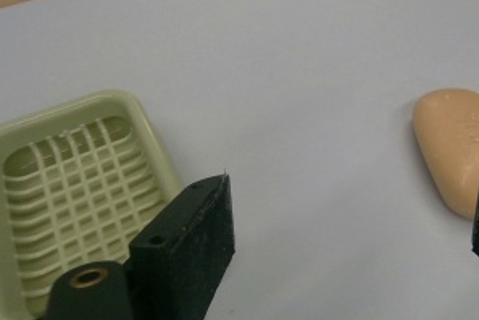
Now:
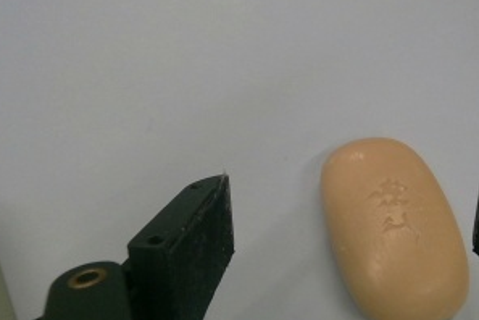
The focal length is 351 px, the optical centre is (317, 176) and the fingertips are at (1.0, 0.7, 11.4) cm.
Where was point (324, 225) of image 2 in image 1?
[414, 151]
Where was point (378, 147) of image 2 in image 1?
[458, 92]
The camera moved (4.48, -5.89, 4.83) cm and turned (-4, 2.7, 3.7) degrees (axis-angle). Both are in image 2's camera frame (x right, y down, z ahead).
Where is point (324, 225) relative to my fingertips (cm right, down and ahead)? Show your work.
Match in image 1: (414, 151)
Lens distortion: small
With the camera's turn undone = (414, 151) rotated by (4, -2.7, -3.7) degrees = (395, 121)
Disparity in y = 121 - 225 = -104 px
Pixels from centre = 121 - 176 = -55 px
Depth = (focal length * move down - pixels from centre * move ahead) / disparity = (351 * (-5.89) - (-55) * 4.83) / (-104) = (-2067.39 - (-265.65)) / (-104) = -1801.74 / (-104) = 17.3 cm
Right of the camera = (x - centre x) * depth / focal length = (324 - 317) * 17.3 / 351 = 0.3 cm
Down from the camera = (y - centre y) * depth / focal length = (225 - 176) * 17.3 / 351 = 2.4 cm
From the fingertips = (right, down, depth) - fingertips = (0.3, 2.4, 17.3) - (1.0, 0.7, 11.4) = (-0.7, 1.7, 5.9) cm
Would the fingertips close on that exact spot? no
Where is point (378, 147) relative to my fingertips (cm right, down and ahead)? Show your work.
Match in image 1: (458, 92)
Lens distortion: small
With the camera's turn undone = (458, 92) rotated by (4, -2.7, -3.7) degrees = (435, 59)
Disparity in y = 59 - 147 = -88 px
Pixels from centre = 59 - 176 = -117 px
Depth = (focal length * move down - pixels from centre * move ahead) / disparity = (351 * (-5.89) - (-117) * 4.83) / (-88) = (-2067.39 - (-565.11)) / (-88) = -1502.28 / (-88) = 17.1 cm
Right of the camera = (x - centre x) * depth / focal length = (378 - 317) * 17.1 / 351 = 3.0 cm
Down from the camera = (y - centre y) * depth / focal length = (147 - 176) * 17.1 / 351 = -1.4 cm
From the fingertips = (right, down, depth) - fingertips = (3.0, -1.4, 17.1) - (1.0, 0.7, 11.4) = (2.0, -2.1, 5.7) cm
Would the fingertips close on that exact spot? no
